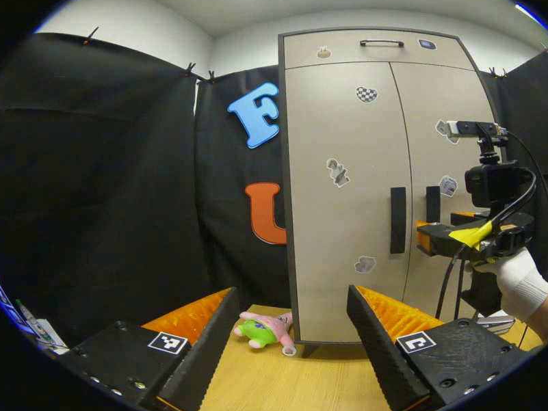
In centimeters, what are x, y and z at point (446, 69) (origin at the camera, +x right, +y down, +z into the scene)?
(38.8, -35.7, 28.9)

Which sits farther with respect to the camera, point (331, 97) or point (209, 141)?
point (209, 141)

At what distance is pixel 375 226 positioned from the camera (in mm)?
427

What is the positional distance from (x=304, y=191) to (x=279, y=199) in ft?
1.79

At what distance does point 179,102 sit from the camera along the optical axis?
0.93 metres

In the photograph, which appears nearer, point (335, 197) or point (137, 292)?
point (335, 197)

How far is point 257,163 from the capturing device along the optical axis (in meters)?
1.02

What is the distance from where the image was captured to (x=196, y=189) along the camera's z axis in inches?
43.48

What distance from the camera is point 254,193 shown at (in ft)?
3.40

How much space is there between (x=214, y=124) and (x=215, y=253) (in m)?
0.77

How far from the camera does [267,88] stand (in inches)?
38.22

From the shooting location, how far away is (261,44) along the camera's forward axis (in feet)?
4.27

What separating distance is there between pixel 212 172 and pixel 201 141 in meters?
0.20

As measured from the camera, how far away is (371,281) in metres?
0.44

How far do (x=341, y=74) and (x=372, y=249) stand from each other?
463mm

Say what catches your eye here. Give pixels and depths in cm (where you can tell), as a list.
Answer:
- plush toy (266, 331): 64.7 cm
- table (300, 391)

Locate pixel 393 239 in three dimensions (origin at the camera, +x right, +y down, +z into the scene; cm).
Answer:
(24.8, 8.5, 40.4)

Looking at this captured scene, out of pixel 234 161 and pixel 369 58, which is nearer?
pixel 369 58
